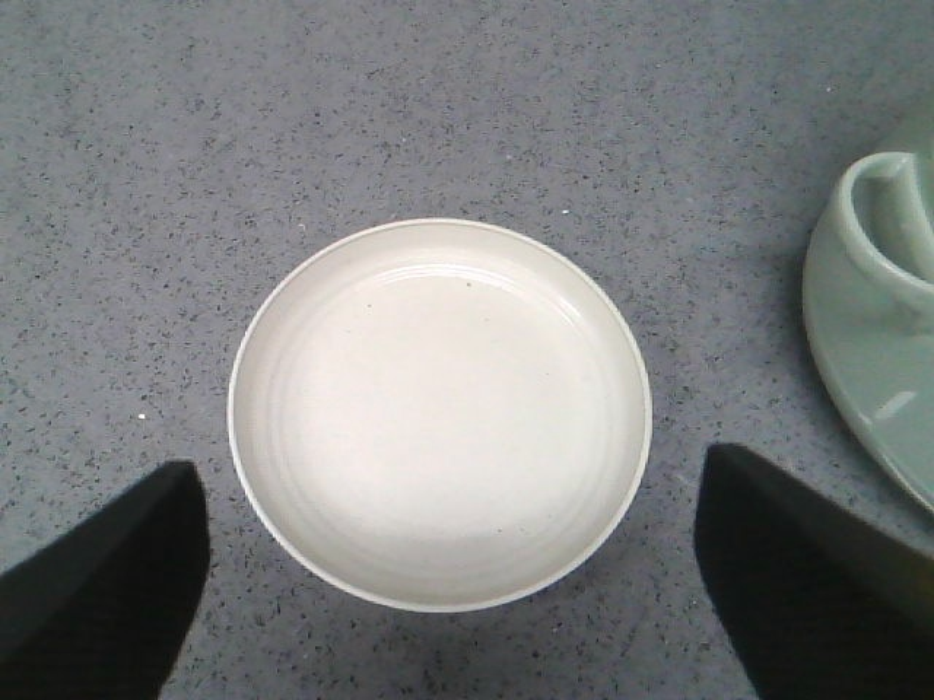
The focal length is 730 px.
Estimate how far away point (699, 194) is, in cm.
43.7
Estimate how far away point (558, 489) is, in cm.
33.2
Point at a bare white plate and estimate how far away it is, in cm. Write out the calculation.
Location: (440, 407)
Opposite edges: (228, 414), (650, 414)
Apparent span = 650 − 228 = 422 px
True span ≈ 19.0 cm
Distance = focal length × true span / apparent span = 730 × 19.0 / 422 = 32.9 cm
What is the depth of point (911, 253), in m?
0.283
